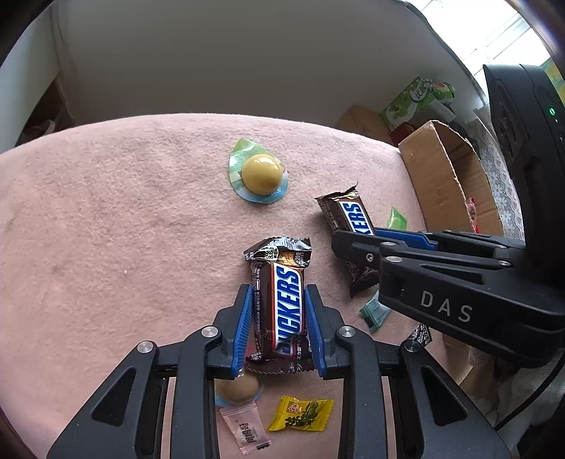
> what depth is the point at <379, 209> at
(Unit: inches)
about 7.3 in
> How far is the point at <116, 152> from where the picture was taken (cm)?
about 12.0 cm
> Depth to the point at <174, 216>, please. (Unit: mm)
about 125 mm
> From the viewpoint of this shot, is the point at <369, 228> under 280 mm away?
yes
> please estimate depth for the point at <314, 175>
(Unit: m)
about 0.170 m
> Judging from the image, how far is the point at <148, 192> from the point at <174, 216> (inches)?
about 1.0 in
